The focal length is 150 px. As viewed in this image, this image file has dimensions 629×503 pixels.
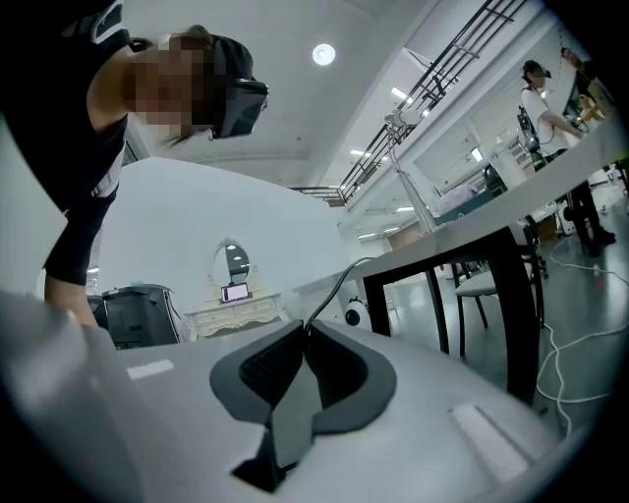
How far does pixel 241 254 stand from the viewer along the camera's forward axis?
1825 millimetres

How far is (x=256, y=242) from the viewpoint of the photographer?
1941 millimetres

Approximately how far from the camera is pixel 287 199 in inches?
91.88

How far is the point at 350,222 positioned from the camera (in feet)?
16.662

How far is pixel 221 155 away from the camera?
183.55 inches

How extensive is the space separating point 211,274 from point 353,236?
18.218 ft

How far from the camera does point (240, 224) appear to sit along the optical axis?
194.0cm

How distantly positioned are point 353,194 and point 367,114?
2.964m

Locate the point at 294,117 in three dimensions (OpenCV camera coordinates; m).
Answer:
(-0.530, -4.381, 4.029)

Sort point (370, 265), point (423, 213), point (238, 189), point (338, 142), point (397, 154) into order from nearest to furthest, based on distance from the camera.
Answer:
point (370, 265) < point (423, 213) < point (238, 189) < point (397, 154) < point (338, 142)

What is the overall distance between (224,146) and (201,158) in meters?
1.047

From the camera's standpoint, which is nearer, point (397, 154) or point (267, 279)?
point (267, 279)

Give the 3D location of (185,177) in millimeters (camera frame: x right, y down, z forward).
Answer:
(-2008, -1139, 1842)

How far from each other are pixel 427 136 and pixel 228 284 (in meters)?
4.071

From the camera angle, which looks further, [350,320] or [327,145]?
[327,145]

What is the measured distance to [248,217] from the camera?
2.012 metres

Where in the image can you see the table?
[520,306]

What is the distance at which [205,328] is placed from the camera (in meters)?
1.129
